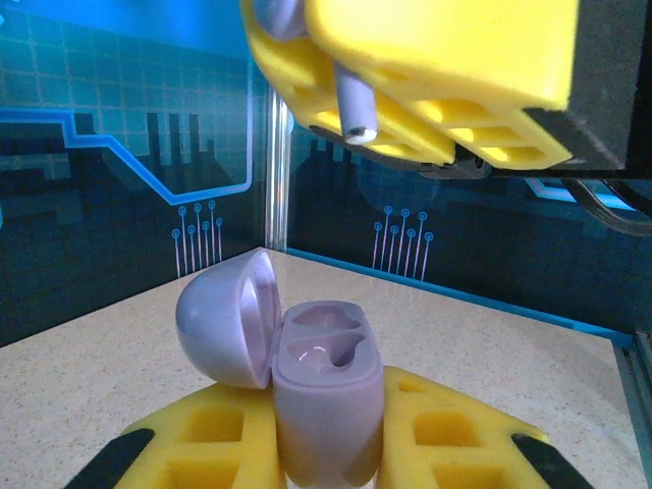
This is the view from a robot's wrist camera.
Work out how far the open lilac charging case at 326,403 is from the camera's viewpoint. Round it.
Answer: 7 cm
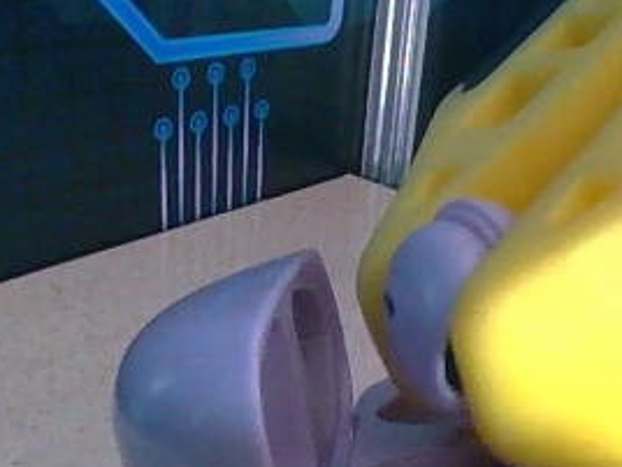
Work out how far the spot at 421,396 is from the camera's viewpoint. Round it.
Answer: 7 cm
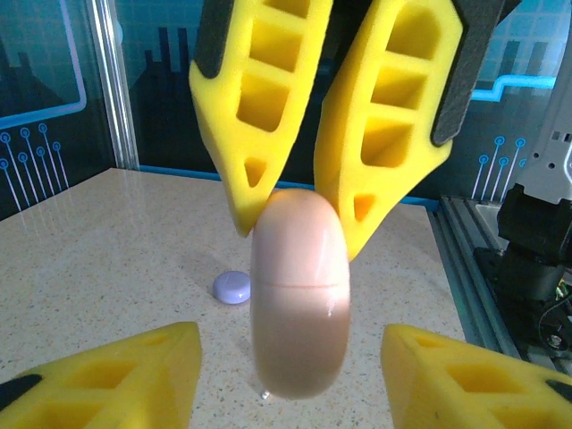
Work out how far the glossy pale-pink oval charging case at 299,305 is from the camera's viewpoint. Round it.
Answer: 7 cm
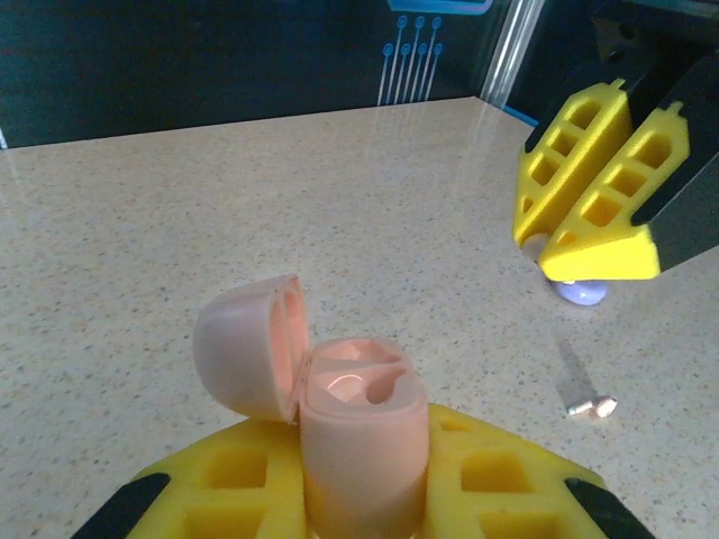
Work out how far the spot at 238,385 is from the camera's viewpoint. Round it.
Answer: 6 cm
